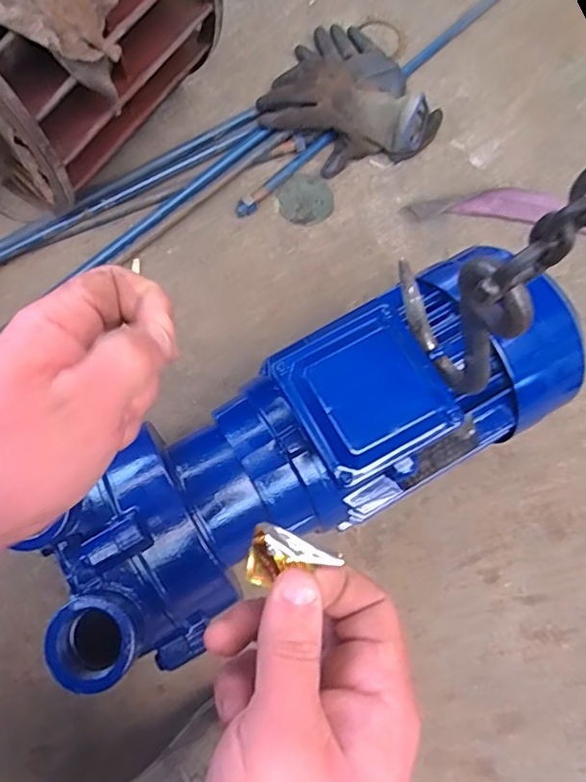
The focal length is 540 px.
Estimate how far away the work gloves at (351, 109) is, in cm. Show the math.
Endpoints: (295, 48), (415, 155)
True span ≈ 22.0 cm
Apparent span = √((415 - 295)² + (155 - 48)²) = 161 px
Depth = focal length × true span / apparent span = 540 × 22.0 / 161 = 73.8 cm
